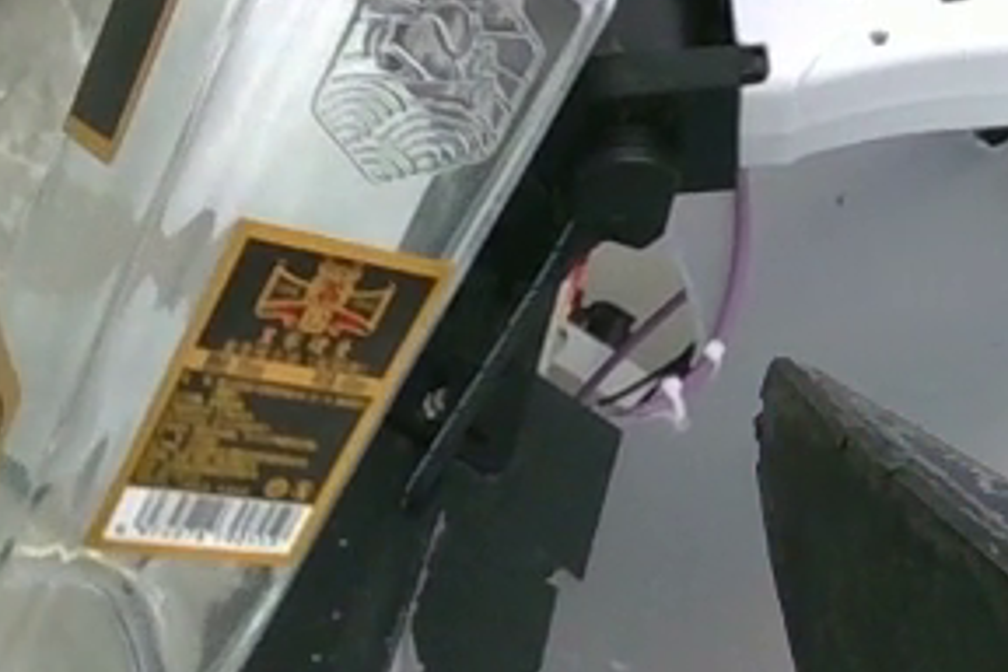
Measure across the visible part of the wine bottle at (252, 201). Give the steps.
Real size ≈ 7.5 cm
Edges: (68, 121), (449, 288)
Size in pixels = √((449 - 68)² + (288 - 121)²) = 416 px
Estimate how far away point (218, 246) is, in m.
0.246
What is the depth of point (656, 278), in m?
0.619
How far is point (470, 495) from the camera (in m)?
0.527
